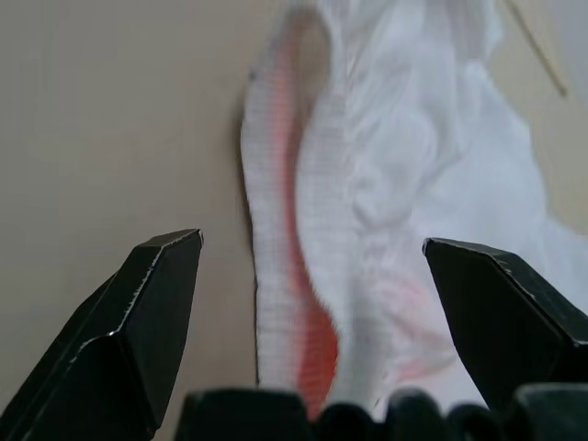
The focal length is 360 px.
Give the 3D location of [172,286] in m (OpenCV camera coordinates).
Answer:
(-0.024, 0.014, 0.075)

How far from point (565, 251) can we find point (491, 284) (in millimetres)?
325

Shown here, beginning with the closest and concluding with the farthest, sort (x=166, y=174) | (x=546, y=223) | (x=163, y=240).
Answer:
(x=163, y=240) < (x=166, y=174) < (x=546, y=223)

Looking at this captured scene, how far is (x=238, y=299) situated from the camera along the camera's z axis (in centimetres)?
13.0

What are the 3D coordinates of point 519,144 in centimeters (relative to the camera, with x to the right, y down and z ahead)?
(20.8, -6.6, 32.5)

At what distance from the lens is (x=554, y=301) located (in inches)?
2.47

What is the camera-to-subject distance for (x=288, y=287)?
139 millimetres

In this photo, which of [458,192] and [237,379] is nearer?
[237,379]

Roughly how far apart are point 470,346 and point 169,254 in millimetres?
69

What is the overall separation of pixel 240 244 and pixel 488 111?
0.269 m

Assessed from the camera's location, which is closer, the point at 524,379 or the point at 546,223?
the point at 524,379

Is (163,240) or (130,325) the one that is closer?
(130,325)

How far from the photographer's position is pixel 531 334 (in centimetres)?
6.3

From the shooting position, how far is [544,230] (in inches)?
12.01

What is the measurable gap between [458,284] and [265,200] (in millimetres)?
80

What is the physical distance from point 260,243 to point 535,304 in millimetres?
94

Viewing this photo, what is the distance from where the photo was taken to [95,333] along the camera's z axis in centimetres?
5.6

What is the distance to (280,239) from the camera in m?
0.142

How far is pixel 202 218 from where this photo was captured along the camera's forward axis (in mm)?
132

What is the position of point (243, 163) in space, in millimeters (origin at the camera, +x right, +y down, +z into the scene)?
(-18, -22, 145)

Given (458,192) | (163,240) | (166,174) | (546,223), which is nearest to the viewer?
(163,240)

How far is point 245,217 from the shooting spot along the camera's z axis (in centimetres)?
14.1
